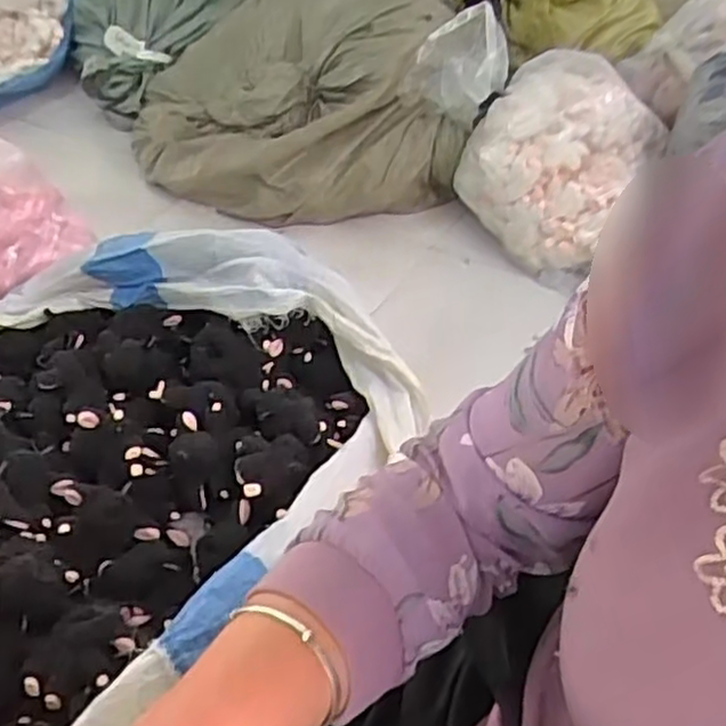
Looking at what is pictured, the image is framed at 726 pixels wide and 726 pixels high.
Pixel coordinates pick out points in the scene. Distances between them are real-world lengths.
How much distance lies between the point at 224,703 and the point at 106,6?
208.3 cm

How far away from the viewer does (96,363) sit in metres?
1.159

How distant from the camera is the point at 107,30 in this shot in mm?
1964

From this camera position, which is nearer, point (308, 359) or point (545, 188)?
point (308, 359)

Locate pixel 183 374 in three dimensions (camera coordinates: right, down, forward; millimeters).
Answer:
(-279, 19, 1207)

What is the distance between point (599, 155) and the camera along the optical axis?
1354 mm

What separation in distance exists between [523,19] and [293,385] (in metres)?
1.001

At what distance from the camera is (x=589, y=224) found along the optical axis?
137.9 centimetres

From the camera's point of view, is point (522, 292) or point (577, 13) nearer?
point (522, 292)

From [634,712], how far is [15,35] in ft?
7.236

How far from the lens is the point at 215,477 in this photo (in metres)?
1.058

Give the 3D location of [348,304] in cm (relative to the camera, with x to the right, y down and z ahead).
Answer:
(-2.1, -8.5, 112.5)

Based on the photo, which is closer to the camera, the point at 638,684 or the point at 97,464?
the point at 638,684

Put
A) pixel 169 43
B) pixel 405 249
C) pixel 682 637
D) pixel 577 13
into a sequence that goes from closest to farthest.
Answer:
pixel 682 637
pixel 405 249
pixel 577 13
pixel 169 43

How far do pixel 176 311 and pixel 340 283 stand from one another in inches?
10.05

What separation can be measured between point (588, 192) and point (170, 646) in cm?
102.3

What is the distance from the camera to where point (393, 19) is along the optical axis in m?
1.587

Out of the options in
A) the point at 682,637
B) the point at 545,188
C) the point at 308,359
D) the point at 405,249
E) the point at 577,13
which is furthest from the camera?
the point at 577,13

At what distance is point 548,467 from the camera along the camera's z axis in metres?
0.363

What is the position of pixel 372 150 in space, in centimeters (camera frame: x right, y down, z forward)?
(2.0, -43.2, 157.9)

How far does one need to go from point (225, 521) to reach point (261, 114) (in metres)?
0.870

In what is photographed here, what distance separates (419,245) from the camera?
1536mm

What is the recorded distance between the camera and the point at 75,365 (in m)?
1.151
